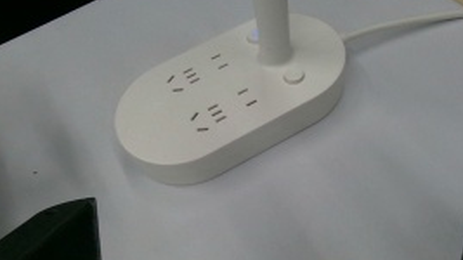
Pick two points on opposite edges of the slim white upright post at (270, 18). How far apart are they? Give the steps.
Physical size ≈ 2.2 cm
Endpoints: (255, 20), (288, 17)
Size in the image = √((288 − 255)² + (20 − 17)²) = 33 px
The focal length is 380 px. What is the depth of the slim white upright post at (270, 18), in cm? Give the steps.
Distance = focal length × physical size / size in the image = 380 × 2.2 / 33 = 25.3 cm
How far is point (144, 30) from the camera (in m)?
0.376
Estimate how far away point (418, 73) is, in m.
0.294
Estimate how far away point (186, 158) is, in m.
0.251
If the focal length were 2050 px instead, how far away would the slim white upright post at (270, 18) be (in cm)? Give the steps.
Distance = focal length × physical size / size in the image = 2050 × 2.2 / 33 = 136.7 cm
